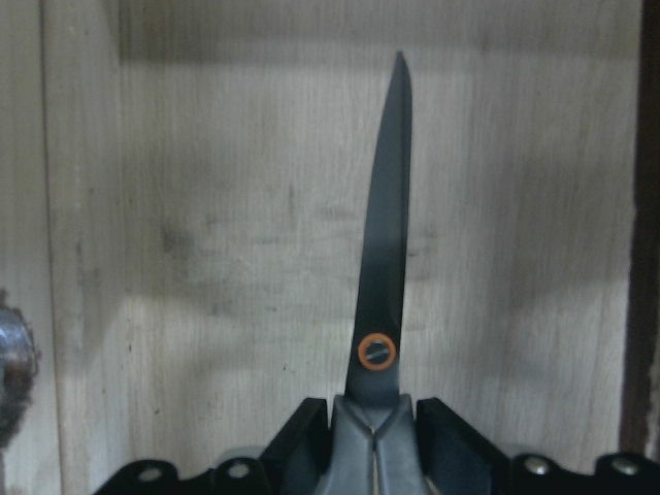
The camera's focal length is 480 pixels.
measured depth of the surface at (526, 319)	8.1 in
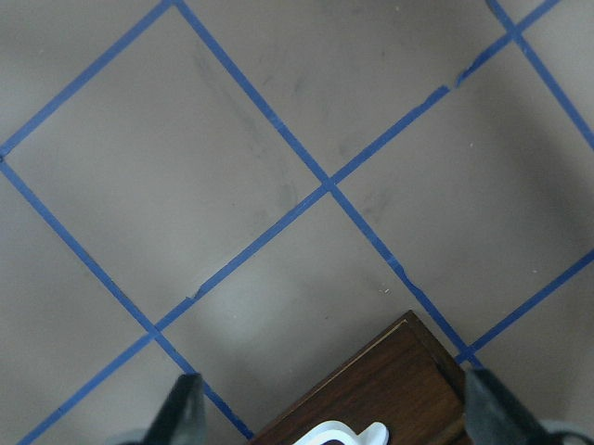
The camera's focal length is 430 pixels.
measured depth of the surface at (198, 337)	18.2 in
